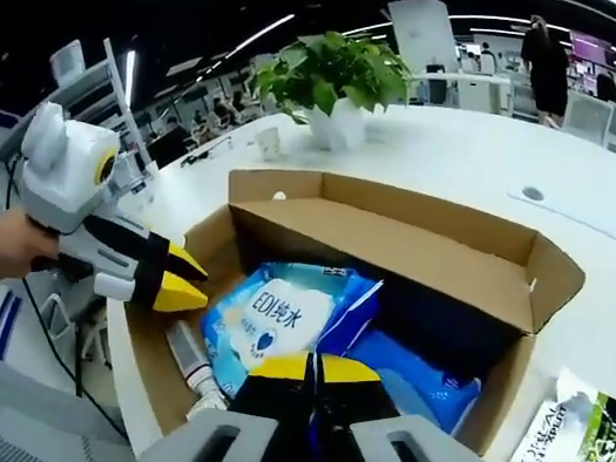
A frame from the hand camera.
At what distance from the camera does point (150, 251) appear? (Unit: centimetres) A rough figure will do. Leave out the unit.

18

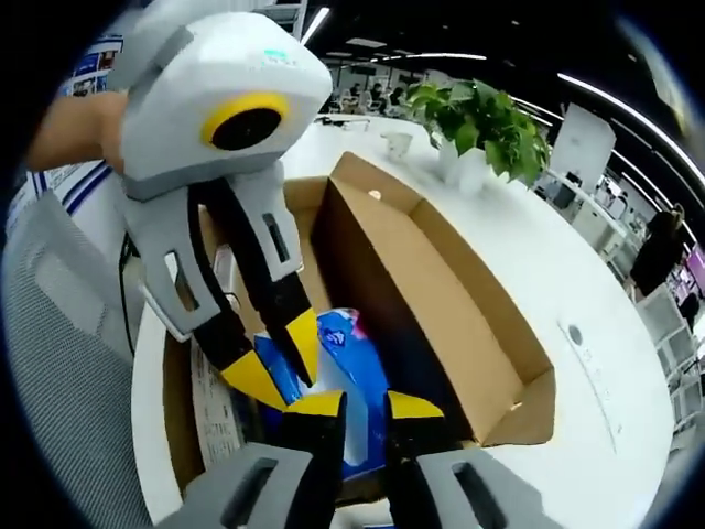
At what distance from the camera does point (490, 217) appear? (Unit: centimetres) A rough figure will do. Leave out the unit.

46

